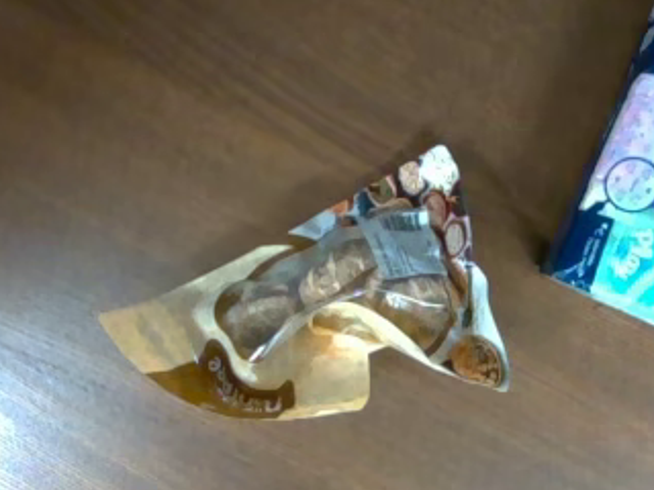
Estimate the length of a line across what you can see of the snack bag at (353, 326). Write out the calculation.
Real size ~ 16.3 cm
Endpoints: (198, 405), (475, 265)
Apparent size = sqrt((475 - 198)**2 + (405 - 265)**2) = 310 px
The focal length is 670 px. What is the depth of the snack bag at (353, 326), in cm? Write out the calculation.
Depth = focal length * real size / apparent size = 670 * 16.3 / 310 = 35.2 cm
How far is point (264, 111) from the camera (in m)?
0.392
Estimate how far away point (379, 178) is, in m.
0.389
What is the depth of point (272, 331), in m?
0.354
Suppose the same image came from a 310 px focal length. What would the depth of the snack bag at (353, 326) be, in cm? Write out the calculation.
Depth = focal length * real size / apparent size = 310 * 16.3 / 310 = 16.3 cm
